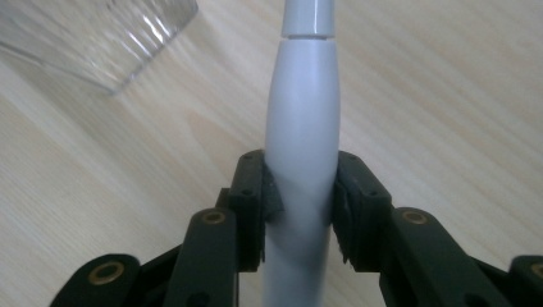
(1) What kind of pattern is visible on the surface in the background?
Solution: A light wood grain
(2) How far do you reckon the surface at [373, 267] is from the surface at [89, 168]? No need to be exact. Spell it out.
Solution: seventeen centimetres
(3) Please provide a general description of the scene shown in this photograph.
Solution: A black gripper holds a smooth, pale, elongated object between its two jaws above a light wood-grain surface. A transparent item with ridged sides is partly visible in the upper left corner. The view looks down from close to the gripper.
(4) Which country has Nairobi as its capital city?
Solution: Kenya
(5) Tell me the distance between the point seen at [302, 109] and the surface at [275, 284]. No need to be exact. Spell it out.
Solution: six centimetres
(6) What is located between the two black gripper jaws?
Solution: A pale, elongated object
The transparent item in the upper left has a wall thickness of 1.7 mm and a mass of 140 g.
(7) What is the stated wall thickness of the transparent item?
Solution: 1.7 mm
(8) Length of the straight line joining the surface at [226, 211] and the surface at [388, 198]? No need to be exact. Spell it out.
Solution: four centimetres
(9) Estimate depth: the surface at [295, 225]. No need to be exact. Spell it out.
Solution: nine centimetres
